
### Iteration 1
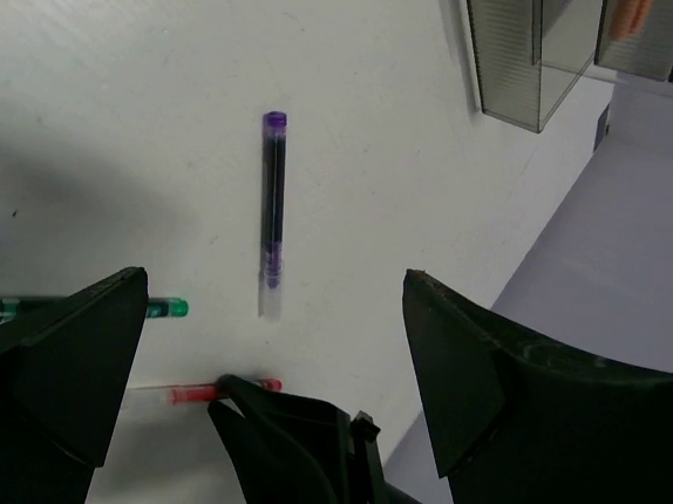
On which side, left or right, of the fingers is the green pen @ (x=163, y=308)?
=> left

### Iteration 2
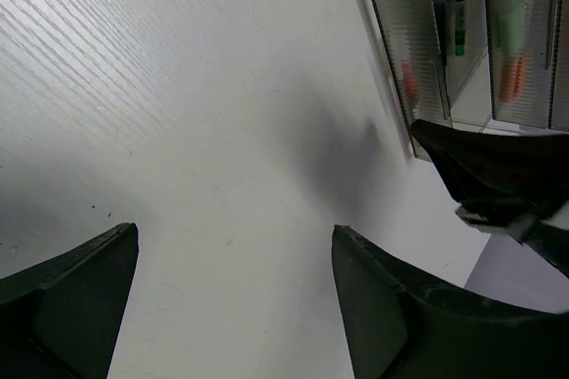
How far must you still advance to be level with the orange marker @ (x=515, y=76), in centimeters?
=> 23.3
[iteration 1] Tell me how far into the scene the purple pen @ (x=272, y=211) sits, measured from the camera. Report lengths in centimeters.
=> 25.9
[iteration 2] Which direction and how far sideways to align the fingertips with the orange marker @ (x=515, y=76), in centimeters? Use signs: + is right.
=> 25.8
